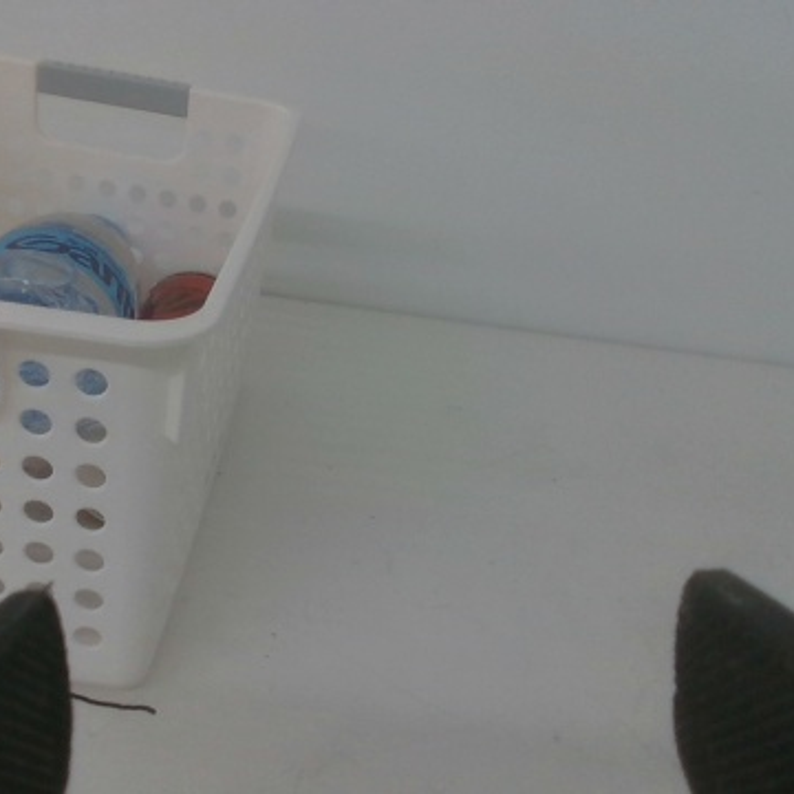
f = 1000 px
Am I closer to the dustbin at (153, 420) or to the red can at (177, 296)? The dustbin
